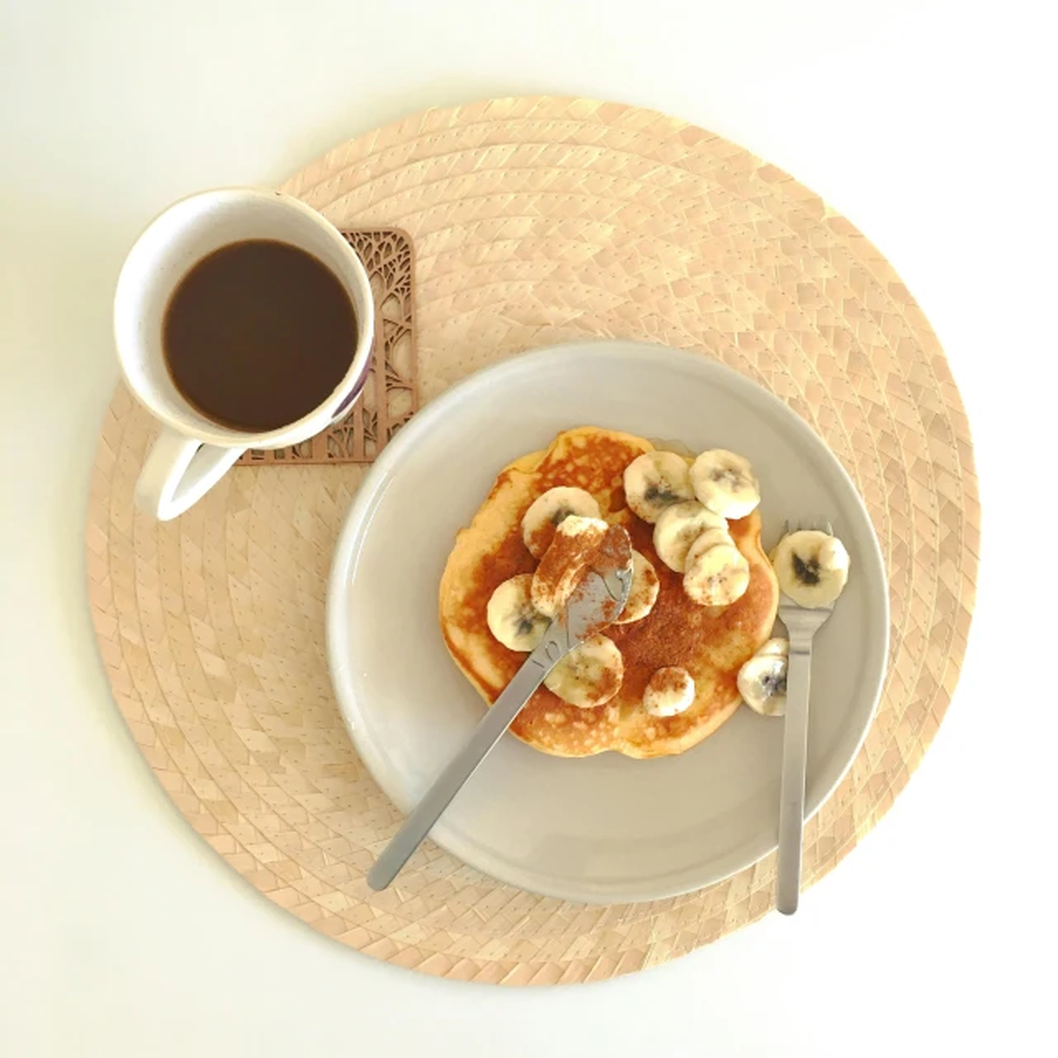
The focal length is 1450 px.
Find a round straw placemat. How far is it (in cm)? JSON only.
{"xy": [478, 303], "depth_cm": 63.2}
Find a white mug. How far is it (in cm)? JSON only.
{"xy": [144, 314], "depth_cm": 56.3}
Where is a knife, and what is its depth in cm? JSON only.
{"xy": [516, 695], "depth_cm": 58.2}
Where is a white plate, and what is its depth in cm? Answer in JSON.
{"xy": [600, 792], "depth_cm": 60.0}
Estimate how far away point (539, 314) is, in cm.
63.3
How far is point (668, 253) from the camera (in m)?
0.64
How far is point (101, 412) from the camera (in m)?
0.64
